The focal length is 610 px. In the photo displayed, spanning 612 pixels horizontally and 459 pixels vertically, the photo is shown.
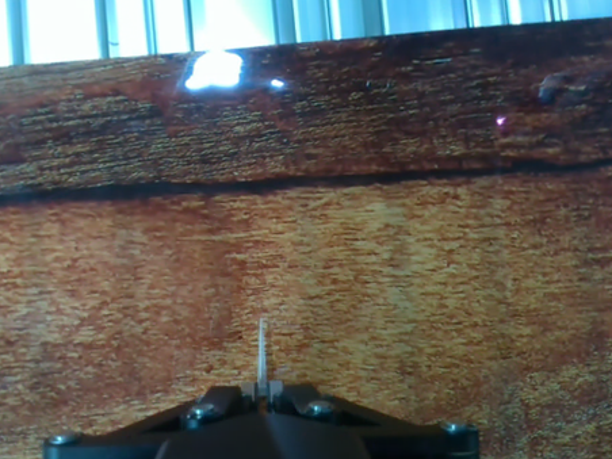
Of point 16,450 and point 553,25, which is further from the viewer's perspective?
point 553,25

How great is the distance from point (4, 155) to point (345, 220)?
6.09 inches

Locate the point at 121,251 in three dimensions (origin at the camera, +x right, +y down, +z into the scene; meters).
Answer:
(-0.082, 0.010, 0.267)

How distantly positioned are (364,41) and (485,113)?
6.2 cm

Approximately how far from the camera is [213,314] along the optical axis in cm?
26.7

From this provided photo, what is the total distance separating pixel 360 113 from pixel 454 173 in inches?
1.95

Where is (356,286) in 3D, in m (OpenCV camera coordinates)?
(0.022, 0.025, 0.271)

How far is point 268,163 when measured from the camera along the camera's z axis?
0.272 metres

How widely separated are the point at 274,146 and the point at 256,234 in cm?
4.0

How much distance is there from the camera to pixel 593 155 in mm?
279

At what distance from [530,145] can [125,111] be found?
0.181 m

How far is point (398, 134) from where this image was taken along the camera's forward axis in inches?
10.82

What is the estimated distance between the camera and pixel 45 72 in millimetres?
269

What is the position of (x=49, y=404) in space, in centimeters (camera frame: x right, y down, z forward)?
(-11.2, 7.6, 26.2)

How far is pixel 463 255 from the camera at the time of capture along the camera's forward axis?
27.4 cm

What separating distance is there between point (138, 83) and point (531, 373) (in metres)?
0.215

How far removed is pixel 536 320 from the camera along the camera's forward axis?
10.77 inches

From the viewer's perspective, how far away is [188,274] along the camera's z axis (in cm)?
26.7

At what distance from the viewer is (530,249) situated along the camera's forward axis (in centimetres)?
27.5

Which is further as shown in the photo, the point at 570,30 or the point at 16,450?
the point at 570,30
